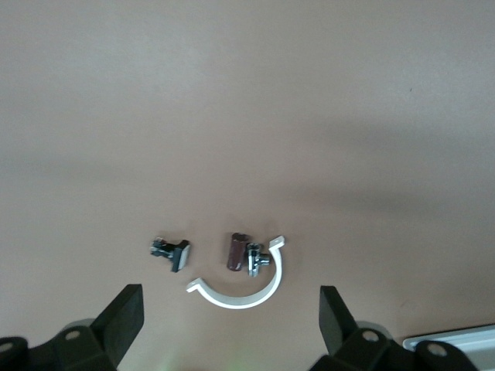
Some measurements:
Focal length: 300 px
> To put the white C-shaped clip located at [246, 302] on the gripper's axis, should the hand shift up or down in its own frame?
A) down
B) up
A
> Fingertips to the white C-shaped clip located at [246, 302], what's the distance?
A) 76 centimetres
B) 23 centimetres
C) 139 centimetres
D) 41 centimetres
D
